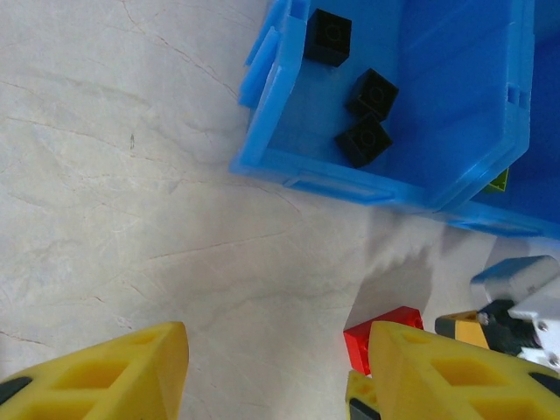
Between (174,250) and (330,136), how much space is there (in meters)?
0.153

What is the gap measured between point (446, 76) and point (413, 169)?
0.238ft

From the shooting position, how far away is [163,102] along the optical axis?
0.812 ft

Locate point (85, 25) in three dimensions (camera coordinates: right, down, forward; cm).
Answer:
(-13.1, -12.8, 23.5)

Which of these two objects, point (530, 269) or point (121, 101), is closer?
point (530, 269)

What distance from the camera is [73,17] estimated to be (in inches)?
9.17

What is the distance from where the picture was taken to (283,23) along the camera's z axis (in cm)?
16.5

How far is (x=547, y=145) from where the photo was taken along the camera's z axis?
32.3cm

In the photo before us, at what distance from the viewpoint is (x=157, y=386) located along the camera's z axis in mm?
72

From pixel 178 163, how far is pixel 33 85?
103 millimetres

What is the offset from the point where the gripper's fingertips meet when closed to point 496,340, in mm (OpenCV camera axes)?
(107, 28, 72)

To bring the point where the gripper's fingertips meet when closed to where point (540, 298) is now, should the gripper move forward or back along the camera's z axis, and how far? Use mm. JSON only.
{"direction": "forward", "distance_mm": 63}

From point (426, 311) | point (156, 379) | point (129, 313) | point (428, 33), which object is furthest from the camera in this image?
point (426, 311)

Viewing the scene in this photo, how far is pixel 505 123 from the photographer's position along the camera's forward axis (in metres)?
0.202

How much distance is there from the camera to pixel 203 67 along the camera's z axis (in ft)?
0.853

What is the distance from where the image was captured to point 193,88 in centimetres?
25.6

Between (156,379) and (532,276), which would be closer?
(156,379)

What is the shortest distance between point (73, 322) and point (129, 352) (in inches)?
7.05

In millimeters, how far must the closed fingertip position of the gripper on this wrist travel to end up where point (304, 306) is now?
182

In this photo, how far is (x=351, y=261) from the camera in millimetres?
287

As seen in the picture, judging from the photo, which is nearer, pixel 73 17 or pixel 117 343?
pixel 117 343

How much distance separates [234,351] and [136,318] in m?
0.073

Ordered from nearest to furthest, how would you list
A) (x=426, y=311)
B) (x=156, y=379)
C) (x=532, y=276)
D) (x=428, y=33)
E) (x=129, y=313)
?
1. (x=156, y=379)
2. (x=532, y=276)
3. (x=129, y=313)
4. (x=428, y=33)
5. (x=426, y=311)

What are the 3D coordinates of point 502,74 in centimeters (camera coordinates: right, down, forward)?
(14.1, -8.4, 21.0)

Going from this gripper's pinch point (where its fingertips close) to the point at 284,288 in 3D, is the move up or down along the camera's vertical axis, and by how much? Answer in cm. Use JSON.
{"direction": "down", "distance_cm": 2.4}

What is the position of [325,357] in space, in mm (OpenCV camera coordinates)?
(40, 116, 271)

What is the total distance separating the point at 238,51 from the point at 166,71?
5.9 centimetres
